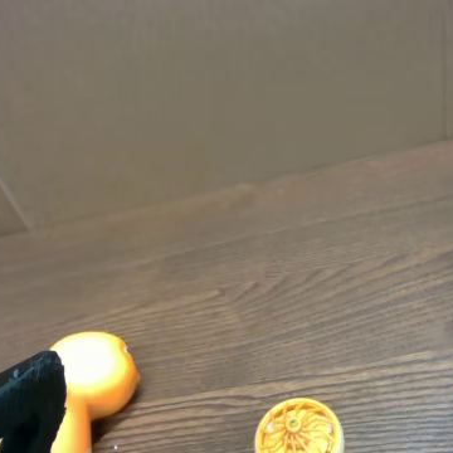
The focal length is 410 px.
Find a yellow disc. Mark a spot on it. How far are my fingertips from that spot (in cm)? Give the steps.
Where the fingertips would meet: at (263, 372), depth ~ 9.5 cm
Yellow disc: at (300, 425), depth ~ 23.7 cm
Ahead = object depth - fingertip depth = 23.7 - 9.5 = 14.2 cm
Right of the fingertips ~ 2.0 cm
Down from the fingertips ~ 8.1 cm
Total distance = sqrt(ahead**2 + right**2 + down**2) = sqrt(14.2**2 + 2.0**2 + 8.1**2) = 16.5 cm
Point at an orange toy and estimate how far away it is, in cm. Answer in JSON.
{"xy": [102, 376], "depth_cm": 27.9}
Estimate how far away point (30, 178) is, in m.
0.607
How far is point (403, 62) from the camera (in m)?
0.534
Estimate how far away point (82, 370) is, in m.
0.276
